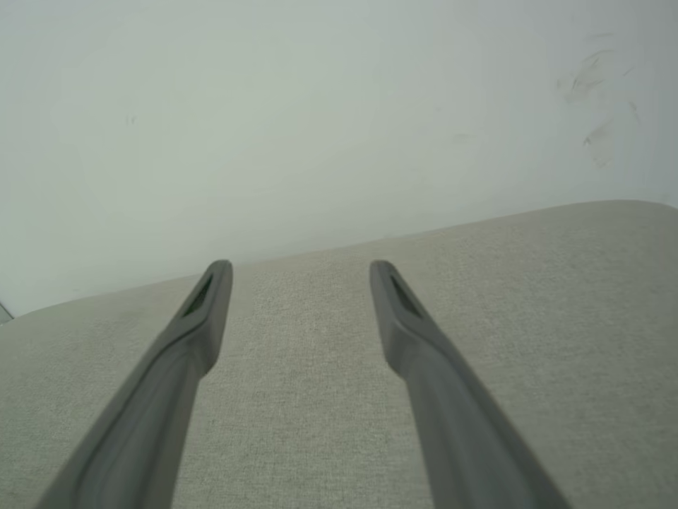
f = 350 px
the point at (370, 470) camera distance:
0.225 metres
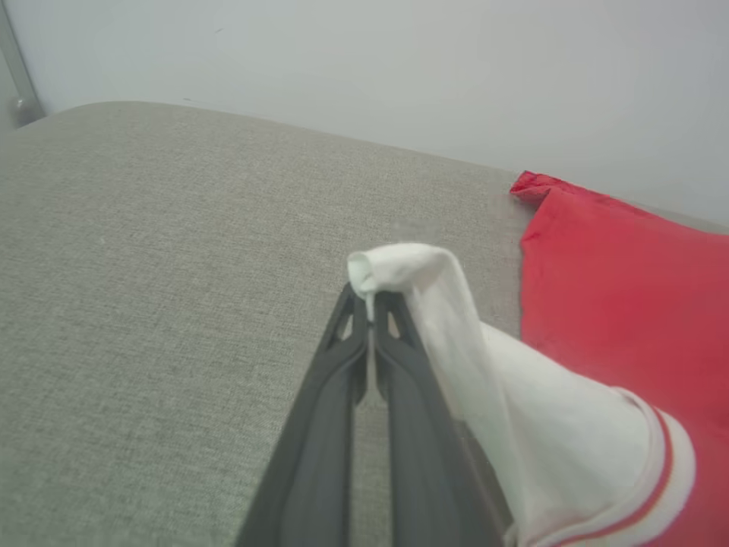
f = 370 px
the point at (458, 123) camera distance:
0.560 metres
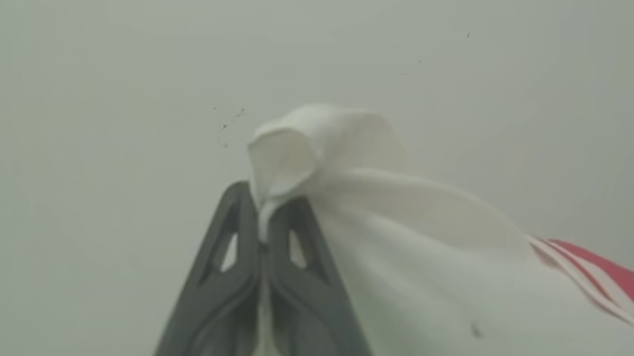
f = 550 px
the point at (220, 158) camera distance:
0.422 metres
